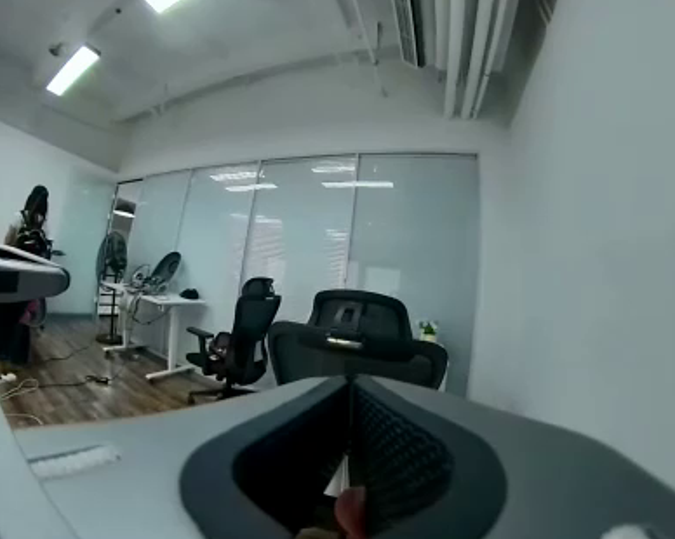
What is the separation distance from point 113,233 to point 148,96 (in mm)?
2323

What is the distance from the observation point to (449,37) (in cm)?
152.0

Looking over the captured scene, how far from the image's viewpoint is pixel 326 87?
296.0 cm

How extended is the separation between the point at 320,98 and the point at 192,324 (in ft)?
11.051

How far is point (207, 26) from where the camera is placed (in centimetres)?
218.3

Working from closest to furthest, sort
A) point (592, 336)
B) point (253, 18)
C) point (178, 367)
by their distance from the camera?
1. point (592, 336)
2. point (253, 18)
3. point (178, 367)

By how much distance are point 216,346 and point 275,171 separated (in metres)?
2.091

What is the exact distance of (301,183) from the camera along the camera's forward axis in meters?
2.952

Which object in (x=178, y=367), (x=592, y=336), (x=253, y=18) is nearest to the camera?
(x=592, y=336)

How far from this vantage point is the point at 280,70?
3135mm

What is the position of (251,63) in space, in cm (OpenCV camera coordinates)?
(-115.7, -263.3, 278.5)

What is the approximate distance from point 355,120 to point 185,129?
9.558 ft

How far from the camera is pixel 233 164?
329.8 cm

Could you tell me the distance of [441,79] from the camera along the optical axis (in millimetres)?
2515

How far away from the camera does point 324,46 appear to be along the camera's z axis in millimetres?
2474

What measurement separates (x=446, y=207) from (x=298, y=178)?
1.695 metres

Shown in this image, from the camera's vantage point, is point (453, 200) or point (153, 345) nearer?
point (453, 200)

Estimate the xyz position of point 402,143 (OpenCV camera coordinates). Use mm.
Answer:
(696, -1364, 2610)

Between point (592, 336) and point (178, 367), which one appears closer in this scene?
point (592, 336)

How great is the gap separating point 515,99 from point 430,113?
0.921 m

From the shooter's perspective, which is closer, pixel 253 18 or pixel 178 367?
pixel 253 18

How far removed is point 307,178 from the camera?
2938 millimetres

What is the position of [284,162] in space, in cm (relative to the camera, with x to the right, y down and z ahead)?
(-65.9, -129.8, 305.0)
